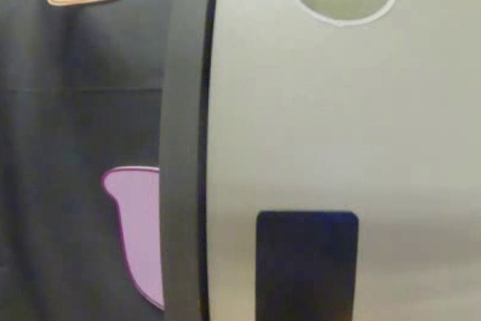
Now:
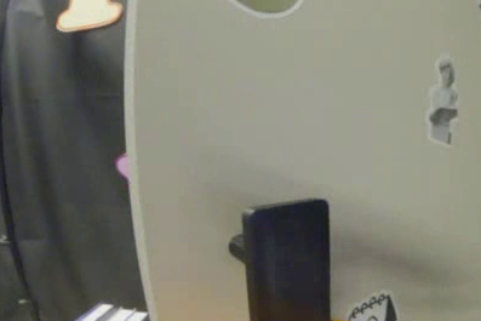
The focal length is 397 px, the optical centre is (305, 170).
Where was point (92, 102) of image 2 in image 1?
[80, 95]
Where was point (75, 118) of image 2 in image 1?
[56, 113]
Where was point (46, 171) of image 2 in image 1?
[14, 179]
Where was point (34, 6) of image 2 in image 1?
out of view
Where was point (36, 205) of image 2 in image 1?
out of view
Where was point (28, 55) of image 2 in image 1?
[10, 34]
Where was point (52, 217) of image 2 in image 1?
[18, 238]
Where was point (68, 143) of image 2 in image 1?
[44, 145]
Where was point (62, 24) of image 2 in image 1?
out of view
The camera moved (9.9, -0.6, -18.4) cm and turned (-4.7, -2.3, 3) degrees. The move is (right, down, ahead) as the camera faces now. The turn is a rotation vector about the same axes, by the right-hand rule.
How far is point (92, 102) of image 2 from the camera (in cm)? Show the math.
Match in image 1: (80, 95)
Lens distortion: too large to triangulate
Depth ≈ 80.7 cm
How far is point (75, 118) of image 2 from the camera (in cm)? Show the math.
Match in image 1: (56, 113)
Lens distortion: too large to triangulate
Depth ≈ 80.7 cm
